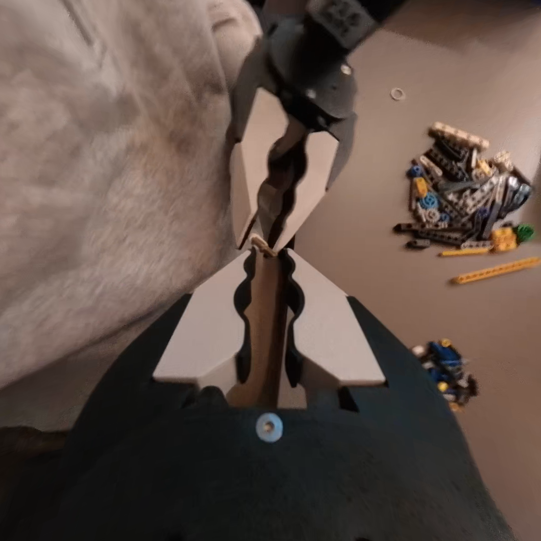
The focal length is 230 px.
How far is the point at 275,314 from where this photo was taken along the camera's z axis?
250 millimetres

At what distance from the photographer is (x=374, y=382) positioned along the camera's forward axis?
0.06m

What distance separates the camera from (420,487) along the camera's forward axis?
0.04m

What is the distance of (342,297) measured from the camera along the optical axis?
0.304 feet

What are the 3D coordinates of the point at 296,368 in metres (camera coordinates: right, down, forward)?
(0.008, 0.032, 0.074)

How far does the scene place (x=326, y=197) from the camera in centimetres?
26.5

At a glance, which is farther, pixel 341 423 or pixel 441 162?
pixel 441 162

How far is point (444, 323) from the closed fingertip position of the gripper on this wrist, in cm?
22.7

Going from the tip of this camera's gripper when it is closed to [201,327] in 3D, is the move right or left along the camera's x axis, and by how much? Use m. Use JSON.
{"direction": "left", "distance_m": 0.024}

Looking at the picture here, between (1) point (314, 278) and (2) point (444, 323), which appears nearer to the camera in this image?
(1) point (314, 278)

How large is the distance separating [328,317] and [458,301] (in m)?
0.26

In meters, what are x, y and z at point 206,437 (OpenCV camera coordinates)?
(-0.014, 0.035, 0.048)

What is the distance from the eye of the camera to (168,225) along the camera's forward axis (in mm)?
169

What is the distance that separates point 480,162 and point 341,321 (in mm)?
331

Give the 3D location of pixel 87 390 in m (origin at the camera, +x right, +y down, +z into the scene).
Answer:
(-0.148, 0.097, 0.183)

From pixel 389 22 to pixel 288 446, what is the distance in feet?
1.55

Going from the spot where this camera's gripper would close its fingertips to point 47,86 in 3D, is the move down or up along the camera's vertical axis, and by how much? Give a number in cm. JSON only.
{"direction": "up", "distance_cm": 5.1}

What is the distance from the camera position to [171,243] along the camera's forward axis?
0.17 meters

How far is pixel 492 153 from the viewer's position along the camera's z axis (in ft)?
0.93

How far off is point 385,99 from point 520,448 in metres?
0.42

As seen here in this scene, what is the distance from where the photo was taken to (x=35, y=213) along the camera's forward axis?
94mm

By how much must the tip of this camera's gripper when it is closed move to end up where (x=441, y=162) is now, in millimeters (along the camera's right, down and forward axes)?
(201, -113, 115)

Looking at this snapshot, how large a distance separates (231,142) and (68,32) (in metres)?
0.12

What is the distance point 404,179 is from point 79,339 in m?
0.34

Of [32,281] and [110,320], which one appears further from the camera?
[110,320]

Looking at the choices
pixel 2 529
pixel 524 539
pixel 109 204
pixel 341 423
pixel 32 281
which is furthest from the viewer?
pixel 524 539

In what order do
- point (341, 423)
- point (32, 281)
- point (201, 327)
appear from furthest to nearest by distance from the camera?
point (32, 281), point (201, 327), point (341, 423)
